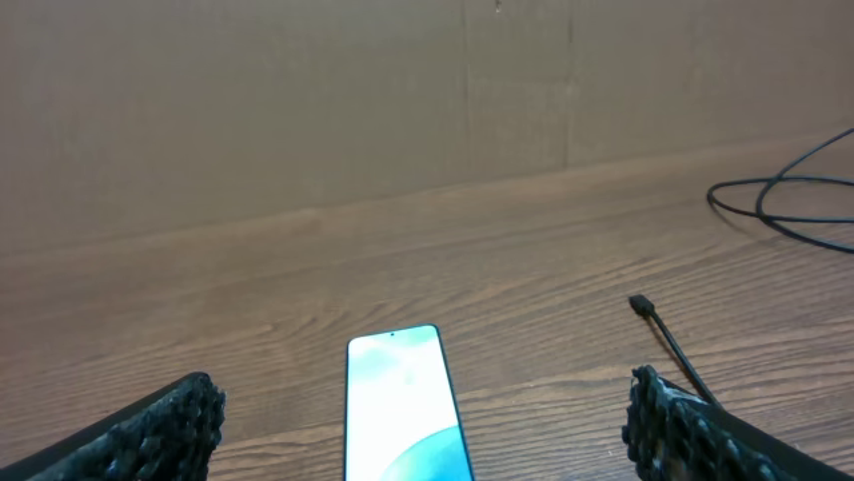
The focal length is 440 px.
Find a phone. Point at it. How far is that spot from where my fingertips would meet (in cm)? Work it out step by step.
Where the fingertips would meet: pixel (423, 394), depth ≈ 9.5 cm
Phone: pixel (404, 409), depth ≈ 29.0 cm
Forward = object depth - fingertip depth = 29.0 - 9.5 = 19.5 cm
Right of the fingertips ≈ -1.5 cm
Down from the fingertips ≈ 7.9 cm
Straight-line distance = sqrt(forward^2 + right^2 + down^2) = sqrt(19.5^2 + (-1.5)^2 + 7.9^2) = 21.1 cm
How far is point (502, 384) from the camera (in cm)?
30.9
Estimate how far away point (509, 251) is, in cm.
46.3
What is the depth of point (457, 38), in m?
0.55
